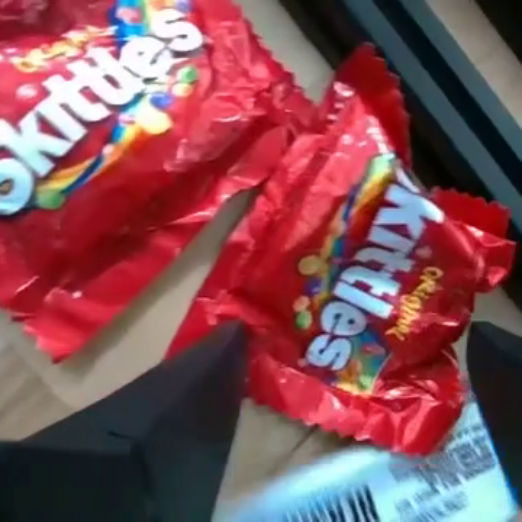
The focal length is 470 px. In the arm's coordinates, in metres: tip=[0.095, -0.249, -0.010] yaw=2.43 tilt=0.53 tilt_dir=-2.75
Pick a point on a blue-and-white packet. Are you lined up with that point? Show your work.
Blue-and-white packet: pixel (403, 471)
Where the gripper would land: (363, 341)
Offset right in the image: about 0.013 m
Offset up in the image: about -0.031 m
Image right, in the arm's axes = (cos(yaw), sin(yaw)) = (cos(2.43), sin(2.43)) = (-0.757, 0.653)
Image up, in the arm's axes = (-sin(yaw), cos(yaw)) = (-0.653, -0.757)
Move = offset right * image right + offset up * image up = 0.013 * (-0.757, 0.653) + (-0.031) * (-0.653, -0.757) = (0.010, 0.032) m
New position = tip + move = (0.095, -0.249) + (0.010, 0.032) = (0.105, -0.217) m
Distance to move = sqrt(0.010^2 + 0.032^2) = 0.034 m
Lined up (within 0.02 m)? 0.034 >= 0.02, so no
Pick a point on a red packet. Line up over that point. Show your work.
Red packet: pixel (361, 290)
Where the gripper would land: (363, 341)
Offset right in the image: about -0.002 m
Offset up in the image: about 0.011 m
Image right, in the arm's axes = (cos(yaw), sin(yaw)) = (cos(2.43), sin(2.43)) = (-0.757, 0.653)
Image up, in the arm's axes = (-sin(yaw), cos(yaw)) = (-0.653, -0.757)
Move = offset right * image right + offset up * image up = -0.002 * (-0.757, 0.653) + 0.011 * (-0.653, -0.757) = (-0.006, -0.010) m
New position = tip + move = (0.095, -0.249) + (-0.006, -0.010) = (0.089, -0.259) m
Distance to move = sqrt((-0.006)^2 + (-0.010)^2) = 0.012 m
Lined up before moving (within 0.02 m)? 0.012 < 0.02, so yes
